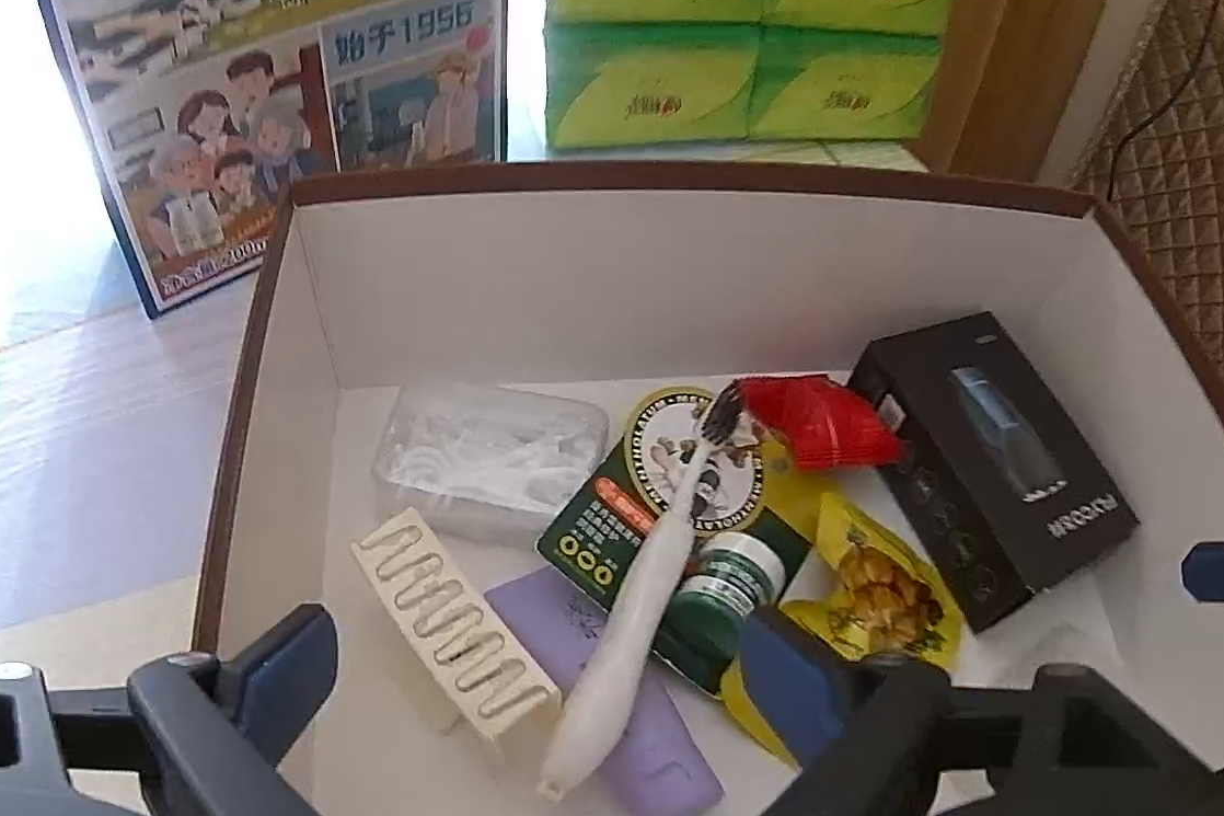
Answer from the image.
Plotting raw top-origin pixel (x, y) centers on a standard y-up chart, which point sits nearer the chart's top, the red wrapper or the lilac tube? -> the lilac tube
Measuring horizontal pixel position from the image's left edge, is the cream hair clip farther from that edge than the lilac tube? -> no
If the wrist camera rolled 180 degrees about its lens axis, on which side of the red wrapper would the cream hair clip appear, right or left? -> right
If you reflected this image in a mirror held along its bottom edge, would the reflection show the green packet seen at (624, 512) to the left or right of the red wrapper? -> left
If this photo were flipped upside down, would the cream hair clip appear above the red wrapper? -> yes
